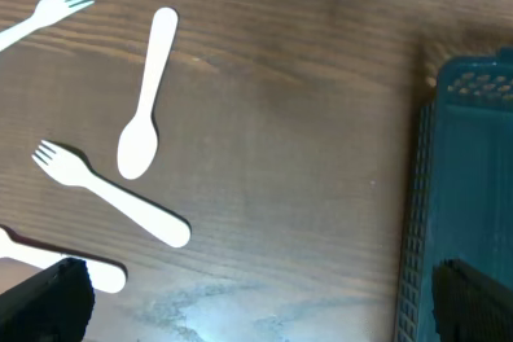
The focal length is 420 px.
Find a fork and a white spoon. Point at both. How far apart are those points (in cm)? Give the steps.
Fork: pixel (66, 1), depth ≈ 39.8 cm
White spoon: pixel (139, 137), depth ≈ 37.9 cm
Offset in the image plane ≈ 14.9 cm
Depth offset = 39.8 − 37.9 = 1.9 cm
Distance = √(offset in the image plane² + depth offset²) = √(14.9² + 1.9²) = 15.0 cm
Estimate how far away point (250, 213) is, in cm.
37.0
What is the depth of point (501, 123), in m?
0.38
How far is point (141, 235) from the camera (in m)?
0.37
